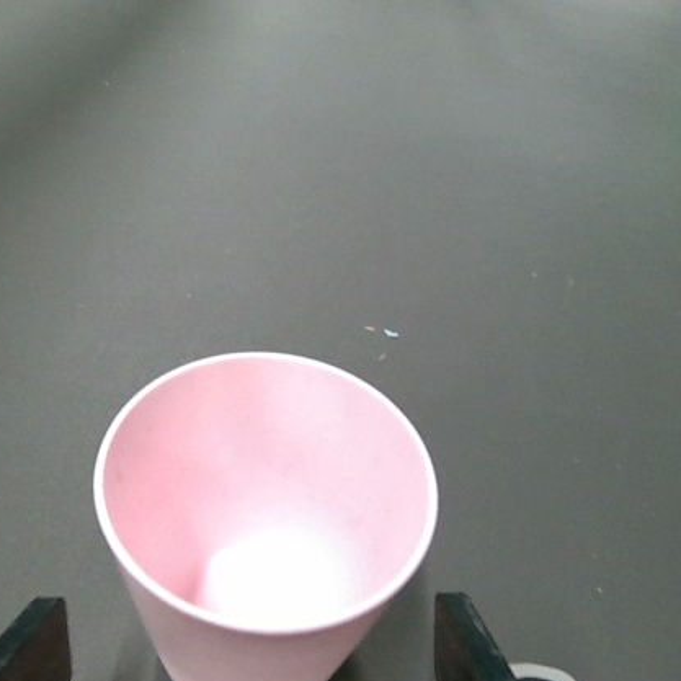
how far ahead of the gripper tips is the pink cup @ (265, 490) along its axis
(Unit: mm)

That'd be 21 millimeters.

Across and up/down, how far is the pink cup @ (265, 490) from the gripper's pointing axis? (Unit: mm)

The gripper should go 2 millimeters to the right and 34 millimeters up.

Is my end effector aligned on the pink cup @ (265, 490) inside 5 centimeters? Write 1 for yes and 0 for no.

1

